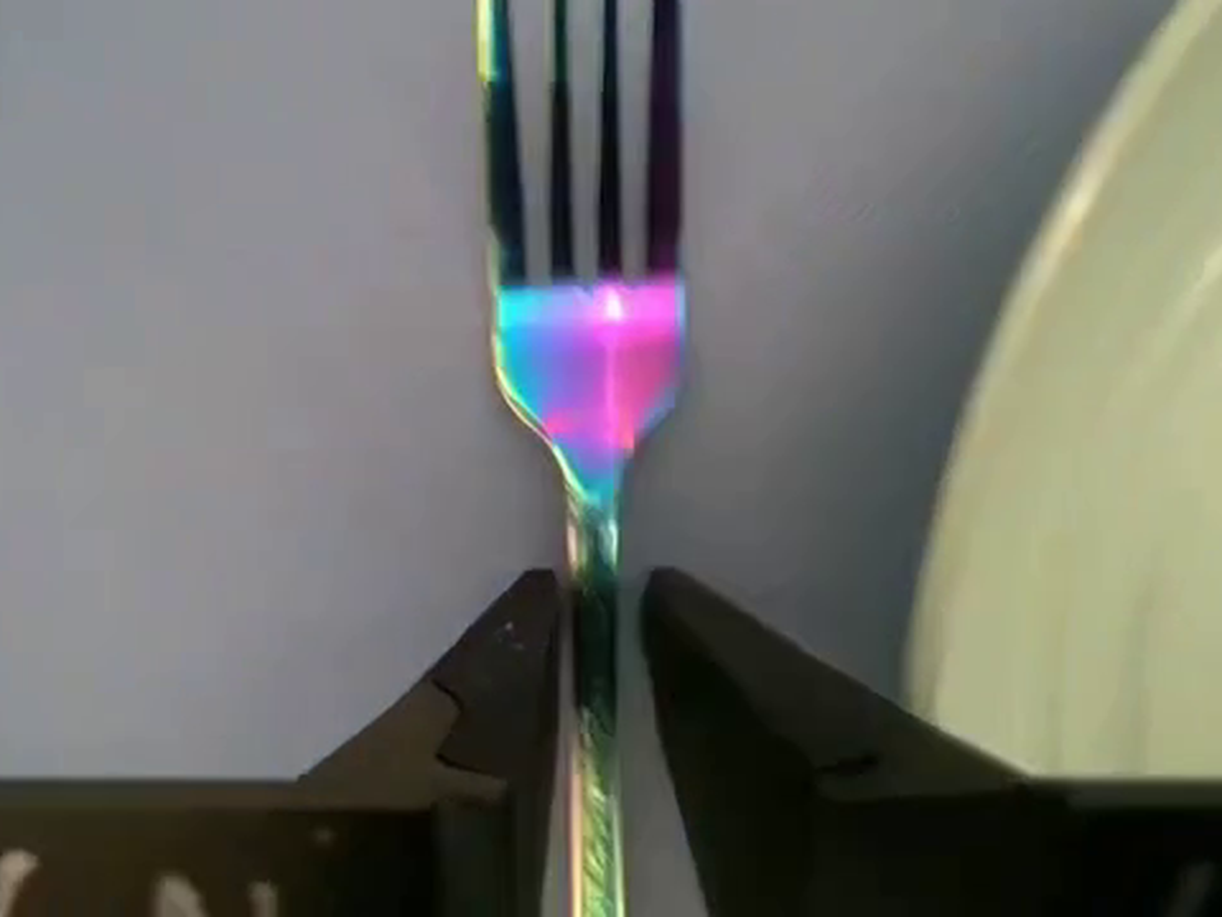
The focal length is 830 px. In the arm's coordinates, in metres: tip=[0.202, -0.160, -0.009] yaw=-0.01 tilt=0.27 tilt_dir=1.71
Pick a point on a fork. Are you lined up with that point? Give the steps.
Fork: at (586, 383)
Going straight down, the gripper lands at: (593, 609)
Gap right in the picture ≈ -0.001 m
Gap up in the picture ≈ 0.029 m
Picture right, in the arm's axes = (cos(yaw), sin(yaw)) = (cos(-0.01), sin(-0.01)) = (1.000, -0.010)
Picture up, in the arm's axes = (-sin(yaw), cos(yaw)) = (0.010, 1.000)
Move = gap right × picture right + gap up × picture up = -0.001 × (1.000, -0.010) + 0.029 × (0.010, 1.000) = (-0.001, 0.029) m
Target = tip + move = (0.202, -0.160) + (-0.001, 0.029) = (0.201, -0.131) m
Distance to move = √((-0.001)² + 0.029²) = 0.029 m
Lined up (within 0.02 m)? 0.029 ≥ 0.02, so no
